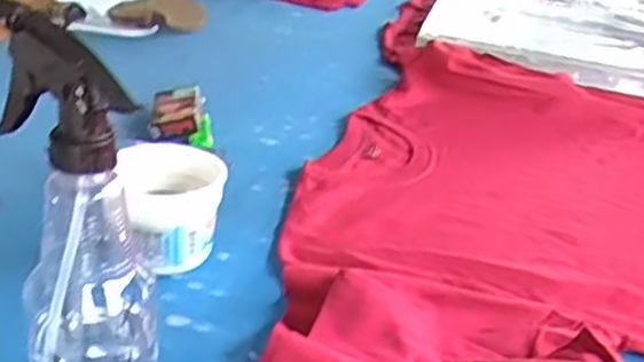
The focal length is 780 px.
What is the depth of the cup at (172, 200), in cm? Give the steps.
Edges: (170, 142), (170, 275)
Physical size ≈ 10.7 cm
Apparent size = 275 - 142 = 133 px
Distance from the camera = focal length × physical size / apparent size = 780 × 10.7 / 133 = 62.8 cm
